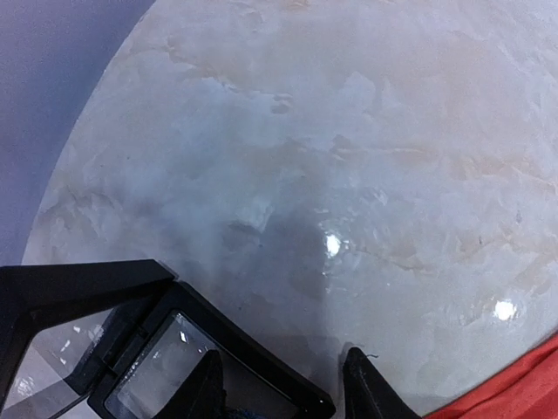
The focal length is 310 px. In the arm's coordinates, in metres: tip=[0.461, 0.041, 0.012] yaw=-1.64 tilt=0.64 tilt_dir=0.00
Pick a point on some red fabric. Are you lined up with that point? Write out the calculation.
Red fabric: at (497, 396)
Where the gripper would land, going straight down: (283, 360)
Error right in the image: about 0.086 m
Error up in the image: about -0.028 m
Image right, in the arm's axes = (cos(yaw), sin(yaw)) = (cos(-1.64), sin(-1.64)) = (-0.069, -0.998)
Image up, in the arm's axes = (-sin(yaw), cos(yaw)) = (0.998, -0.069)
Move = error right * image right + error up * image up = 0.086 * (-0.069, -0.998) + (-0.028) * (0.998, -0.069) = (-0.034, -0.084) m
New position = tip + move = (0.461, 0.041) + (-0.034, -0.084) = (0.427, -0.043) m
Length of the move = sqrt((-0.034)^2 + (-0.084)^2) = 0.091 m
Lined up (within 0.02 m)? 0.091 >= 0.02, so no
